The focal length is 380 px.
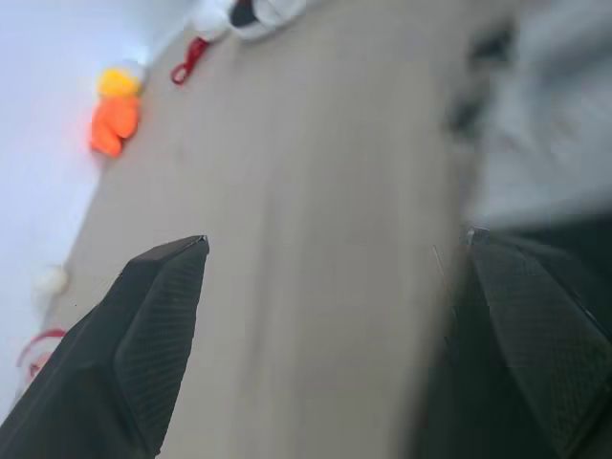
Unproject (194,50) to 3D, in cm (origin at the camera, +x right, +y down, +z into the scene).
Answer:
(-16.7, -25.6, 54.0)

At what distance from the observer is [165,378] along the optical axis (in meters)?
0.072

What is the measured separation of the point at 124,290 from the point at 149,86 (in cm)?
70.0

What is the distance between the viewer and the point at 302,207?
0.265 metres

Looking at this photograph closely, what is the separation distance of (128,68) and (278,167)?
20.00 inches

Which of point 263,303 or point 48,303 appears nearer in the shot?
point 263,303

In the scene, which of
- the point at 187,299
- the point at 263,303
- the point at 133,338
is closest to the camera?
the point at 133,338

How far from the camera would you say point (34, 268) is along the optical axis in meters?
0.488

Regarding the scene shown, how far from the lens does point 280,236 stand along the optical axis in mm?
266

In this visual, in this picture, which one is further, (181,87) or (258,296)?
(181,87)

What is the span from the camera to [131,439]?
0.203ft

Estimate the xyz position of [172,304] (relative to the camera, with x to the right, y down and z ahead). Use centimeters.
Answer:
(-2.8, 1.6, 7.5)

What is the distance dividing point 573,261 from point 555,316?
0.012 meters

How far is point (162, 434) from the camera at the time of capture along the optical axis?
71 millimetres

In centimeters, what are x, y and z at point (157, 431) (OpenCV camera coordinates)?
(-2.8, 3.8, 6.9)

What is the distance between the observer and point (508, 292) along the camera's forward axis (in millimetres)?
84

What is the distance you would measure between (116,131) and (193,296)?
585mm

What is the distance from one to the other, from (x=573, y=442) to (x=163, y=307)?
7.6 cm

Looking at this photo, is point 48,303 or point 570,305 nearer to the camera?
point 570,305

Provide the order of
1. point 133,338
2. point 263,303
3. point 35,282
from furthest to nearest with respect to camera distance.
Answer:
point 35,282, point 263,303, point 133,338

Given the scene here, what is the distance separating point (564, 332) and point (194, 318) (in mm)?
77

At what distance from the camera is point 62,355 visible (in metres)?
0.058

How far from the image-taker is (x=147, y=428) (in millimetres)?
65
